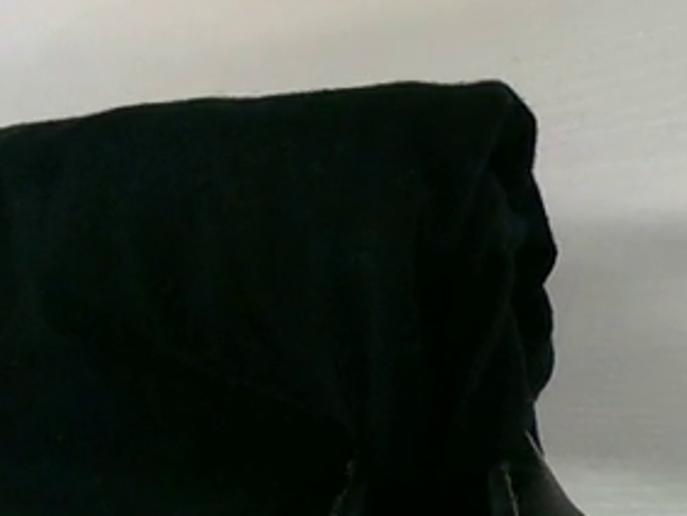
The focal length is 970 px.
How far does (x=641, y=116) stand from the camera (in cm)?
30.1

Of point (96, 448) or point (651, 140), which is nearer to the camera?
point (96, 448)

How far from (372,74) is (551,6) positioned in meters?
0.074

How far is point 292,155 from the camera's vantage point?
0.143 metres

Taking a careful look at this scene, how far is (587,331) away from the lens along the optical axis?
307mm

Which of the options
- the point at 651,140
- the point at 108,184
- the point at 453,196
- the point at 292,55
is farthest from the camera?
the point at 292,55

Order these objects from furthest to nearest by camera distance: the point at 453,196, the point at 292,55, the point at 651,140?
the point at 292,55, the point at 651,140, the point at 453,196

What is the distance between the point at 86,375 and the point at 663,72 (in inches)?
8.37

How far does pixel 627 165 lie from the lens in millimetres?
303

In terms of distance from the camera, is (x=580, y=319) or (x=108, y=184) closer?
(x=108, y=184)

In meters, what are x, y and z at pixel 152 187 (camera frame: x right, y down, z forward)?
(-0.028, -0.011, 0.153)

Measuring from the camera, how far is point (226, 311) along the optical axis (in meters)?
0.143

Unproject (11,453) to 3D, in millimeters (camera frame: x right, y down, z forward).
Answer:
(-56, 34, 171)

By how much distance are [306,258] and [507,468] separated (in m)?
0.040

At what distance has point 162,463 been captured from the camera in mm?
157

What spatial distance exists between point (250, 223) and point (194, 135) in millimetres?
23

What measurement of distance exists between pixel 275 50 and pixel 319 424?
27.5 centimetres

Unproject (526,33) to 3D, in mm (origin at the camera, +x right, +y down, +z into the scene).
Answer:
(63, -76, 328)

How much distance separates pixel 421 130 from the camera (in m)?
0.137

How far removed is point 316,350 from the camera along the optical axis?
5.31 inches

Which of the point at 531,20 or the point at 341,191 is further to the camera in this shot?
the point at 531,20

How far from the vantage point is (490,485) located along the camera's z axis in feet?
0.371
